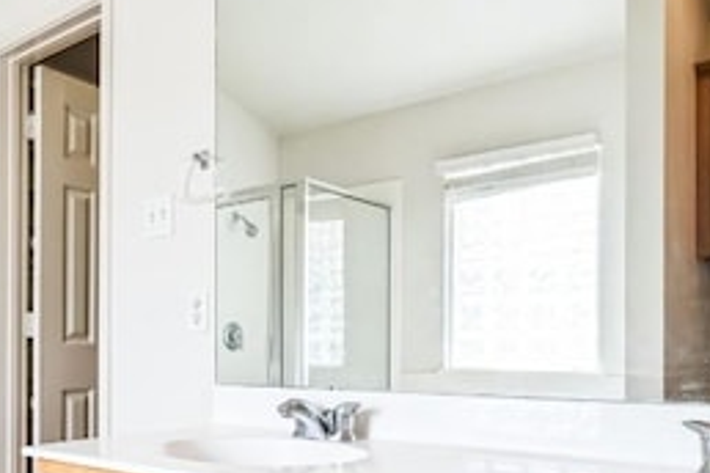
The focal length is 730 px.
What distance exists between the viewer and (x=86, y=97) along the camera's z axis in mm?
2870

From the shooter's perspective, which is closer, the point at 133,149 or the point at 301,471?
the point at 301,471

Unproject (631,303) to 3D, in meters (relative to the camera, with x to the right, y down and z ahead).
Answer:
(0.47, 0.13, 1.34)

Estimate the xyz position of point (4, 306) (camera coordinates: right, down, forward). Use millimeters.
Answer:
(-1253, 247, 2477)

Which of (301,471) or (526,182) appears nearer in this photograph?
(301,471)

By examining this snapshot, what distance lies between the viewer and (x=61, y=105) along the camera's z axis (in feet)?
9.02

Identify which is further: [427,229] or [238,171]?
[238,171]

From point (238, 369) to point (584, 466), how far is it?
90cm

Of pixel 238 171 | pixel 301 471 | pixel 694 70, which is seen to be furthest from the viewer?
pixel 238 171

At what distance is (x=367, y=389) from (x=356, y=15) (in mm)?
853

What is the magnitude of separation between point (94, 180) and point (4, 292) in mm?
594

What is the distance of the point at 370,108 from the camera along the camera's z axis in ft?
5.71

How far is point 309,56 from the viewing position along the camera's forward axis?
1863 millimetres

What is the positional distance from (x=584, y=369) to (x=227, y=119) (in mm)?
1079

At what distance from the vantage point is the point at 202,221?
6.34 ft

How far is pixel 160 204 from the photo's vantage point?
79.9 inches

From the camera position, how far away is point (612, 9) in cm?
145

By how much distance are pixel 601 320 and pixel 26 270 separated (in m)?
2.05

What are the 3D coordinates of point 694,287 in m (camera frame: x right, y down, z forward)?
(0.55, 0.10, 1.29)

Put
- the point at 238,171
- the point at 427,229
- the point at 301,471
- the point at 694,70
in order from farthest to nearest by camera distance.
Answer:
the point at 238,171, the point at 427,229, the point at 694,70, the point at 301,471

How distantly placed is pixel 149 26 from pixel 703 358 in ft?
5.42

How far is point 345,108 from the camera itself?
1783 millimetres

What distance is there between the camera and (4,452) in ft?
7.89
